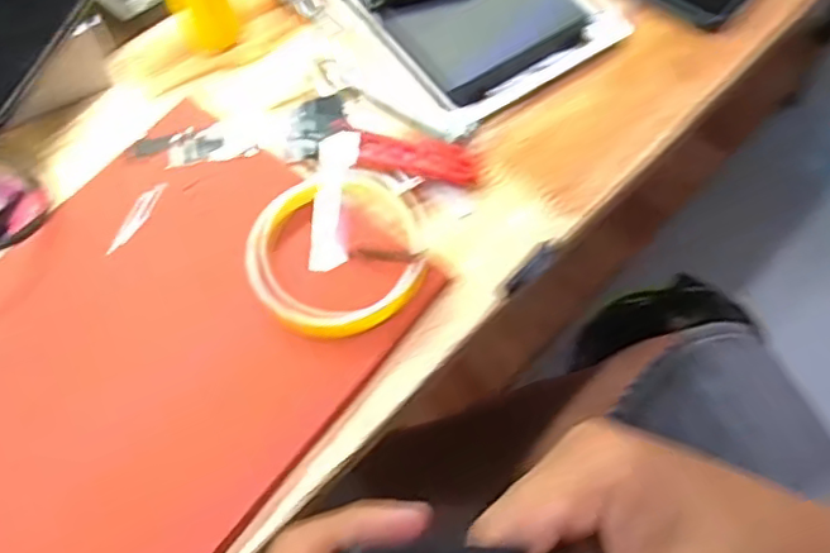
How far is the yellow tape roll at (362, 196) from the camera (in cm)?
36.2
